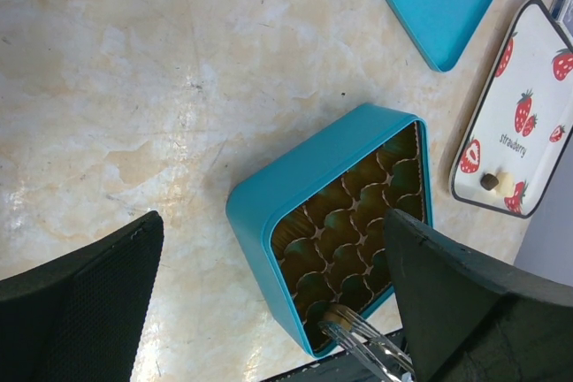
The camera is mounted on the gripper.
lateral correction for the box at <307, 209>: Right
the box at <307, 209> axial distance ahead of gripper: 4 inches
